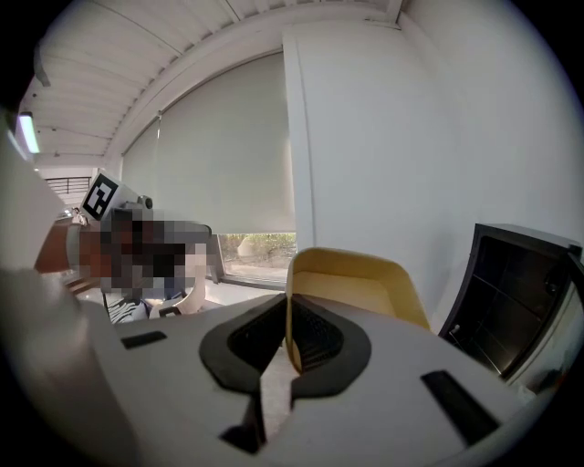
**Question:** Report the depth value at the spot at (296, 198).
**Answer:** 70.3cm.

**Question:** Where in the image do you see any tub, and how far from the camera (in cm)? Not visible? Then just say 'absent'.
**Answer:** (356, 284), 16.1cm

